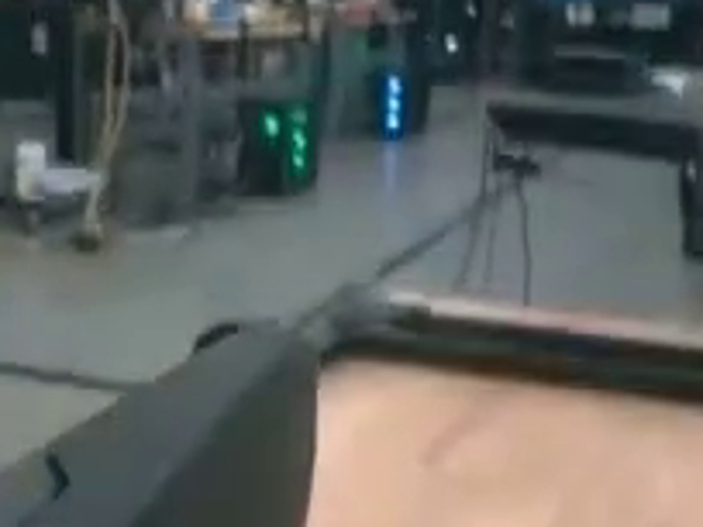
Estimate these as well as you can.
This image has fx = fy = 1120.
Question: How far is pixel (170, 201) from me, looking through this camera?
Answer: Approximately 477.1cm

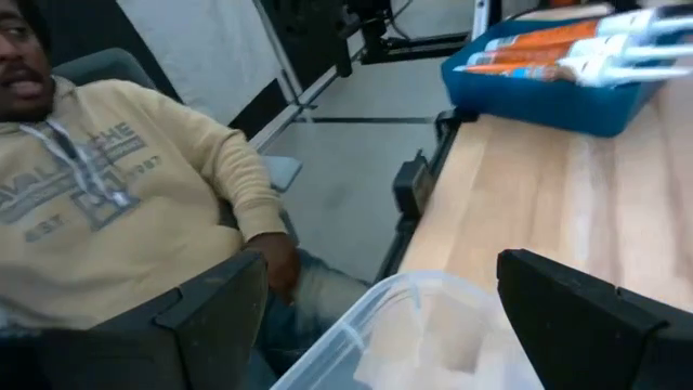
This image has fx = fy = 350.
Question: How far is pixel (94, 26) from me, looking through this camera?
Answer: Approximately 149.6cm

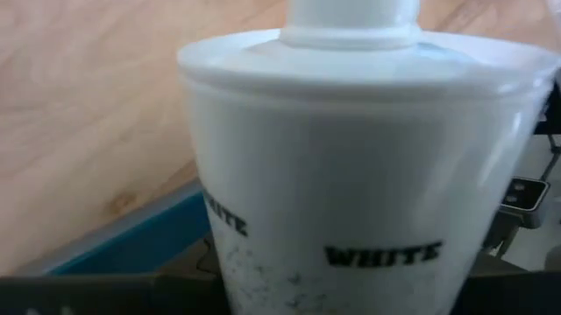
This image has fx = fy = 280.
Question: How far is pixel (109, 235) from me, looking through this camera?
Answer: Approximately 14.1cm

